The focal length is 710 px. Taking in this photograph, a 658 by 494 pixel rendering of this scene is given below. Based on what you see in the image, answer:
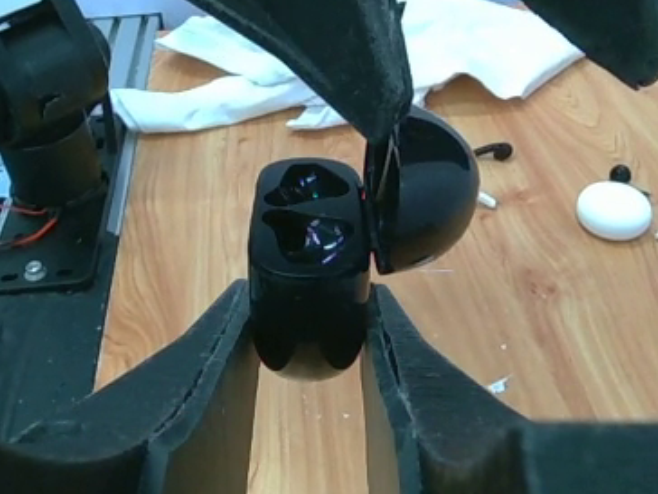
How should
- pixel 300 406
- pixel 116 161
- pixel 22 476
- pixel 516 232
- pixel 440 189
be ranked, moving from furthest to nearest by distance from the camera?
pixel 116 161 > pixel 516 232 > pixel 300 406 > pixel 440 189 > pixel 22 476

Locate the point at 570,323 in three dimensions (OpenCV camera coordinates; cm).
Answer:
(14.5, 4.5, 42.3)

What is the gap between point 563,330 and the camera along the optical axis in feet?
1.38

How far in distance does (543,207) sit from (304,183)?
40.2 centimetres

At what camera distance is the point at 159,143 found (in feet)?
1.89

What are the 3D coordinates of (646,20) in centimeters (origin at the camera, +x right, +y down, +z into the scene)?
(6.5, -4.6, 14.0)

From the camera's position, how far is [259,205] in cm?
12.6

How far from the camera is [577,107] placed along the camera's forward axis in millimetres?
595

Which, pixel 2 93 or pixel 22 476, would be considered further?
pixel 2 93

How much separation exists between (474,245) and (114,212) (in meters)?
0.26

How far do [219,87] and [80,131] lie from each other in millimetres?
155

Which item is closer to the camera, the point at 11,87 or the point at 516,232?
the point at 11,87

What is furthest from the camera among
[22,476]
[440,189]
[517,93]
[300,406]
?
[517,93]

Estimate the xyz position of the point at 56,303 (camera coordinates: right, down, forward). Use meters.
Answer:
(-0.172, 0.035, 0.450)

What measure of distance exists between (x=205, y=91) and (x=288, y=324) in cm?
50.7

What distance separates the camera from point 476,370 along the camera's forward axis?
1.319 ft

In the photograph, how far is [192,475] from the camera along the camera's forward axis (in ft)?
0.26

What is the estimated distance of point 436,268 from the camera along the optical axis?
46.1cm

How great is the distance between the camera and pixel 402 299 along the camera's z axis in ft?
1.46

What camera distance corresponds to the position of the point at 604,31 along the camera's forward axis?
0.15 m

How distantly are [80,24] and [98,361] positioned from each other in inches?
8.10

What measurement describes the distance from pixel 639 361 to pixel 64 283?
35.3 centimetres

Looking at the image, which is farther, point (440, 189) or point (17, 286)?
point (17, 286)
